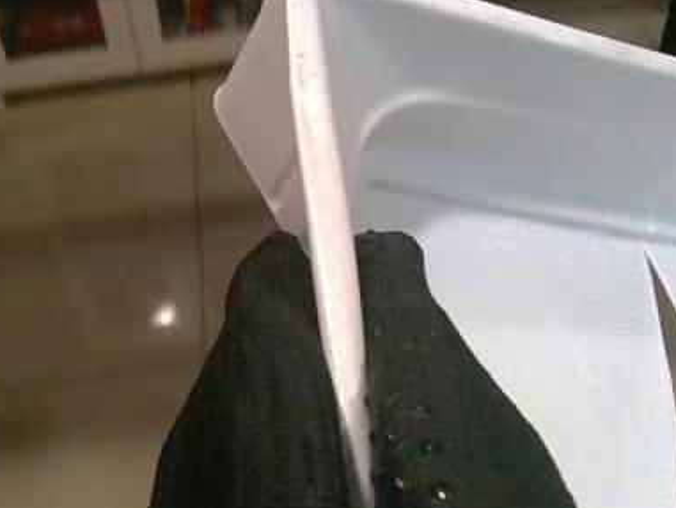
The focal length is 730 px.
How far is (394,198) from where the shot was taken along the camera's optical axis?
13.4cm

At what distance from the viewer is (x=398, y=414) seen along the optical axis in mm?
62

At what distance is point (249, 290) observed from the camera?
0.234 feet

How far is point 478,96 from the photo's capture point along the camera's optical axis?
126mm

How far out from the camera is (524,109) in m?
0.131

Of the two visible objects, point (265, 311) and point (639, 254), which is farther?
point (639, 254)

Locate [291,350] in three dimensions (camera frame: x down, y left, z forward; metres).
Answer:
(0.009, 0.004, 0.065)

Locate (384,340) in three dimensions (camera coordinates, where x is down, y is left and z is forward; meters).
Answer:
(0.008, -0.004, 0.068)

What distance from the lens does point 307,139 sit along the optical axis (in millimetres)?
83

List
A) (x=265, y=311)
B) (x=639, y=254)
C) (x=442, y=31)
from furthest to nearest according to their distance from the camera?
(x=639, y=254), (x=442, y=31), (x=265, y=311)

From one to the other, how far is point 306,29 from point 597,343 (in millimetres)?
89

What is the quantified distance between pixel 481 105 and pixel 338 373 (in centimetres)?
7.4

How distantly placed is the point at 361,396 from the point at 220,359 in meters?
0.014

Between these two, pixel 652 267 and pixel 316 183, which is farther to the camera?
pixel 652 267

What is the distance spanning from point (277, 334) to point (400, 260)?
1.8cm

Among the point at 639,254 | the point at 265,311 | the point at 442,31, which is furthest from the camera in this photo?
the point at 639,254

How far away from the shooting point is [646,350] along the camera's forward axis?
0.152 m

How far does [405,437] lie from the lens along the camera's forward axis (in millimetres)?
61

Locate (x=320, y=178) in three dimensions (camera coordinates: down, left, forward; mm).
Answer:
(-8, 2, 81)

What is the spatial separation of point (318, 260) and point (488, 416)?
2.3cm

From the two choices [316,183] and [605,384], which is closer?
[316,183]

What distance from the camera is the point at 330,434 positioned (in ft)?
0.203

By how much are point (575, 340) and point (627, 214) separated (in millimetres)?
38
